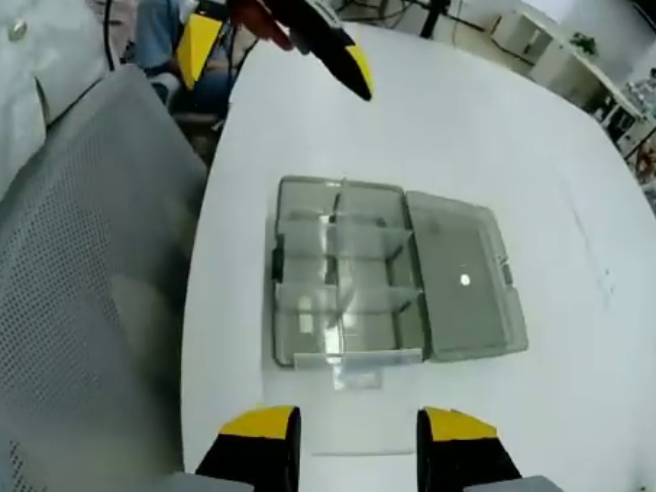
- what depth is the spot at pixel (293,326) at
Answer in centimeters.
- 24.7 cm
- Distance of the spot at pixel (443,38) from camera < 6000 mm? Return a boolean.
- true
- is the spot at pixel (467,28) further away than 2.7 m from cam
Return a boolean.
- true
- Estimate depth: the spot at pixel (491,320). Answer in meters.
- 0.254 m
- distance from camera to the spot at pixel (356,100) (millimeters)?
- 427 mm
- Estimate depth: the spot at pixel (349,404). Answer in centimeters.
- 22.1 cm
